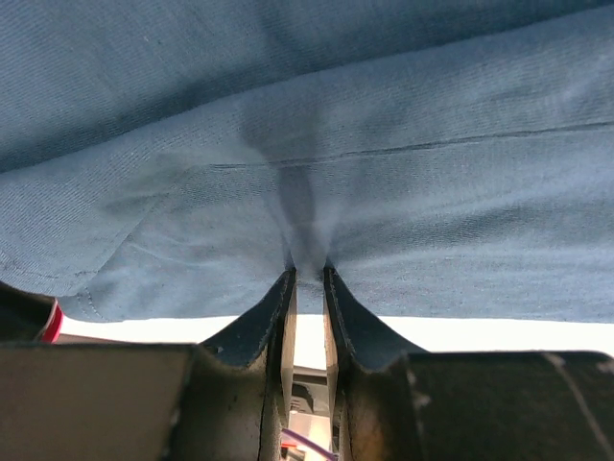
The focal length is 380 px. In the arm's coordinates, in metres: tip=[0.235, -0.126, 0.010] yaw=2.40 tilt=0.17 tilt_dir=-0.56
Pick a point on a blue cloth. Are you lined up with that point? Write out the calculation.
Blue cloth: pixel (197, 148)
Spot straight below the gripper: (308, 279)
Error right in the image: about -0.026 m
Error up in the image: about 0.068 m
Image right, in the arm's axes = (cos(yaw), sin(yaw)) = (cos(2.40), sin(2.40)) = (-0.737, 0.675)
Image up, in the arm's axes = (-sin(yaw), cos(yaw)) = (-0.675, -0.737)
Move = error right * image right + error up * image up = -0.026 * (-0.737, 0.675) + 0.068 * (-0.675, -0.737) = (-0.027, -0.068) m
Goal = tip + move = (0.235, -0.126) + (-0.027, -0.068) = (0.208, -0.194) m
Length of the move = sqrt((-0.027)^2 + (-0.068)^2) = 0.073 m
Lined up (within 0.02 m)? 0.073 >= 0.02, so no
